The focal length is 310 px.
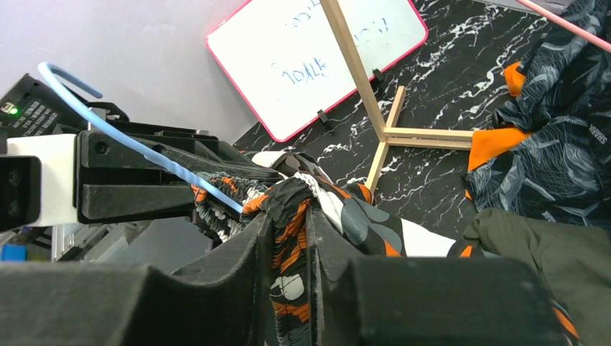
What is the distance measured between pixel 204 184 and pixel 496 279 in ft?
0.582

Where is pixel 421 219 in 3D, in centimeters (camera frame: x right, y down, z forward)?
(19.8, 7.4, 53.3)

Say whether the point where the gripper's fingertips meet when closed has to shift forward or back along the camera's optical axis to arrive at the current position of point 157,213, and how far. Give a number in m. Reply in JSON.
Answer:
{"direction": "forward", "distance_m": 0.075}

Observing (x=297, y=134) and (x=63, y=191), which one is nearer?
(x=63, y=191)

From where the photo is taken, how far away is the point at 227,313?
68 mm

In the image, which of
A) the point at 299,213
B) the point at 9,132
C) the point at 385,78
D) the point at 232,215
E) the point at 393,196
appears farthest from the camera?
the point at 385,78

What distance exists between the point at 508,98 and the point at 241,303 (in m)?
0.653

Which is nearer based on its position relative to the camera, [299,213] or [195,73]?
[299,213]

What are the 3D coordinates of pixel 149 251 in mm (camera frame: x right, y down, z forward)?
(-408, 195, 809)

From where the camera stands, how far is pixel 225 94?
81.7 cm

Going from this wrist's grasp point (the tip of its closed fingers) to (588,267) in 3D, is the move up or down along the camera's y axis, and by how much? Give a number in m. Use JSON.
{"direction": "down", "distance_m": 0.081}

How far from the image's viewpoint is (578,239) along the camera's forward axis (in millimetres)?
359

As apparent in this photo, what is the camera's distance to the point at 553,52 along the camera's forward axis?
0.451 metres

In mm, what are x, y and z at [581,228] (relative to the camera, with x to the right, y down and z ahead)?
(333, 63, 372)

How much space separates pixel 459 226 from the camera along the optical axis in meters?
0.501

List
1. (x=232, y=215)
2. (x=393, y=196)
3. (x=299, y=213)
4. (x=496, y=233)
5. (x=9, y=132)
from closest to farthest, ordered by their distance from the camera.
(x=299, y=213) → (x=232, y=215) → (x=9, y=132) → (x=496, y=233) → (x=393, y=196)

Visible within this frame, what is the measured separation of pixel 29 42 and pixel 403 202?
0.743m

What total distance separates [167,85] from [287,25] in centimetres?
31.3

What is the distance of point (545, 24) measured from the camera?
61.7 cm

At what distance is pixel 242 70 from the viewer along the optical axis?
2.340ft

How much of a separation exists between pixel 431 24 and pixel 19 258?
2.884m

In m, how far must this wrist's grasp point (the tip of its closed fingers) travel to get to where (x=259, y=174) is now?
0.067

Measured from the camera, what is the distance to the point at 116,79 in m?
0.671

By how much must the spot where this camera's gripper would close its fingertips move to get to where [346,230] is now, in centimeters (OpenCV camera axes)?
(2.6, 0.7, -0.5)

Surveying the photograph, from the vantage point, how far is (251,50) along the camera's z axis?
703 mm

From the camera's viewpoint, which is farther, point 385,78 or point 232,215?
point 385,78

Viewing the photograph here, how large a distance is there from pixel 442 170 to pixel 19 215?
563 millimetres
